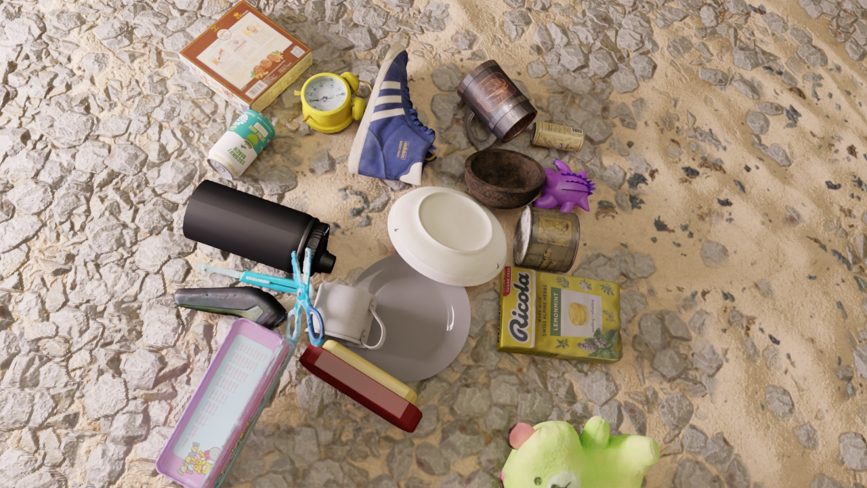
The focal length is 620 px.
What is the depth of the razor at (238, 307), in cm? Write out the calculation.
Edges: (177, 289), (286, 317)
Real size parallel to the image plane ≈ 15.1 cm
Size in pixels = √((286 - 177)² + (317 - 289)²) = 113 px
Depth = focal length × real size / size in pixels = 620 × 15.1 / 113 = 82.8 cm
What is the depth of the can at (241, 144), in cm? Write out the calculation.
Edges: (266, 117), (218, 175)
Real size parallel to the image plane ≈ 11.0 cm
Size in pixels = √((266 - 218)² + (175 - 117)²) = 75 px
Depth = focal length × real size / size in pixels = 620 × 11.0 / 75 = 90.9 cm
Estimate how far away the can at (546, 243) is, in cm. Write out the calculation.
Edges: (546, 209), (546, 271)
Real size parallel to the image plane ≈ 9.0 cm
Size in pixels = 271 - 209 = 62 px
Depth = focal length × real size / size in pixels = 620 × 9.0 / 62 = 90.0 cm
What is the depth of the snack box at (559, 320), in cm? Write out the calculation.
Edges: (499, 307), (620, 322)
Real size parallel to the image plane ≈ 17.5 cm
Size in pixels = √((620 - 499)² + (322 - 307)²) = 122 px
Depth = focal length × real size / size in pixels = 620 × 17.5 / 122 = 88.9 cm
